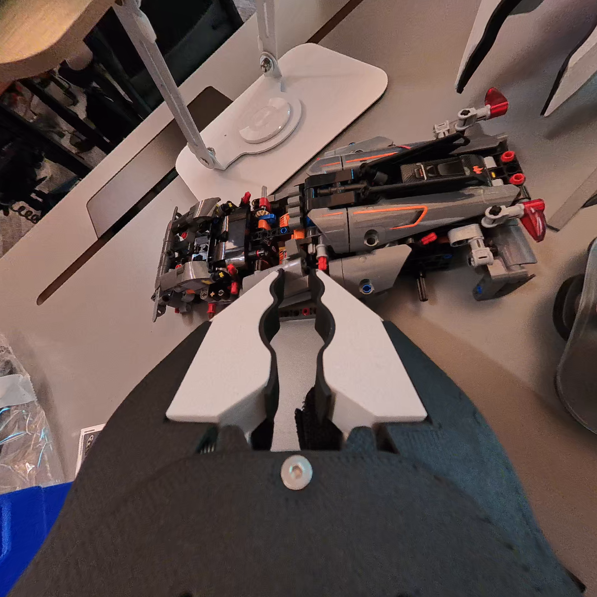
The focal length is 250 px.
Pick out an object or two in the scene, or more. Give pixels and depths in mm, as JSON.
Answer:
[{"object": "grey side panel", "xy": [295, 286], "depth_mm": 154}, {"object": "blue box", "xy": [25, 533], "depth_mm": 115}, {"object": "plastic bag", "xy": [19, 420], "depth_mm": 235}]

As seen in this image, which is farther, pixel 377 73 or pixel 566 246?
pixel 377 73

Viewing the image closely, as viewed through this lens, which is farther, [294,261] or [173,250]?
[173,250]

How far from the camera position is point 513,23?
217 millimetres

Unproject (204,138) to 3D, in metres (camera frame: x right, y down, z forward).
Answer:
(-0.119, -0.203, 0.317)

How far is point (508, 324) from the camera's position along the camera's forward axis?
15.0 centimetres

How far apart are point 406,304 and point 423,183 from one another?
7.8cm

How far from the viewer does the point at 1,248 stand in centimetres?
218.8

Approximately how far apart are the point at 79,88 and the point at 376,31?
147.93 inches

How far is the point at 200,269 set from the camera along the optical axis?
18.5 centimetres

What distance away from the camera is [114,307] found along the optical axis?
278 millimetres

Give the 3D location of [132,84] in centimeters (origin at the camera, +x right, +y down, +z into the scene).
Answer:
(-55.9, -72.4, 84.6)

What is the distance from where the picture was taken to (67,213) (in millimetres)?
386

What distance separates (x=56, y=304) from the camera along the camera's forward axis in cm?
31.7

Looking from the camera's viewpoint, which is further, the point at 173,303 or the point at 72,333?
the point at 72,333

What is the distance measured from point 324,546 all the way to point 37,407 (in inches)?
13.67

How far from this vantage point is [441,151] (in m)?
0.14

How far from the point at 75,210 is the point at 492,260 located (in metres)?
0.52
